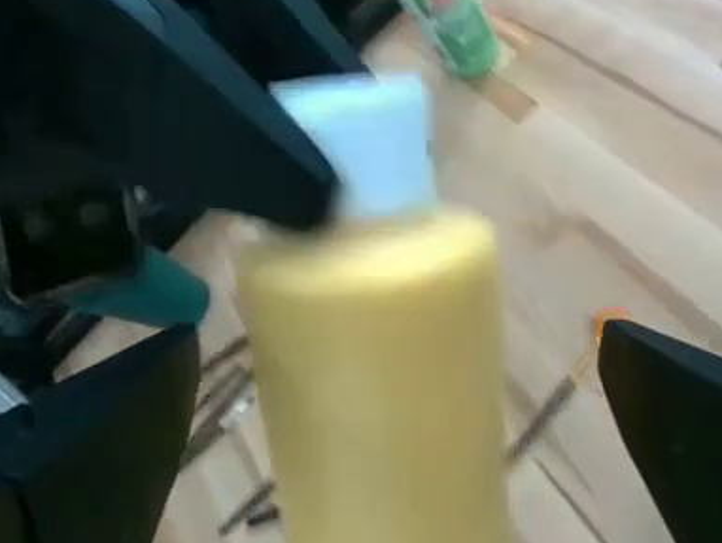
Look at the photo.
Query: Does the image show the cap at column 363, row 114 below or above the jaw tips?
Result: In the image, the cap at column 363, row 114 is above the jaw tips.
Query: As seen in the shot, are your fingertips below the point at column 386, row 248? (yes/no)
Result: Yes.
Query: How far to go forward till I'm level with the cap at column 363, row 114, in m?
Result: About 0.006 metres, forward only.
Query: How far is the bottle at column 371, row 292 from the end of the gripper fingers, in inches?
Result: About 0.8 inches.
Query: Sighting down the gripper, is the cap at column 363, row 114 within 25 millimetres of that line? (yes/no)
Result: no
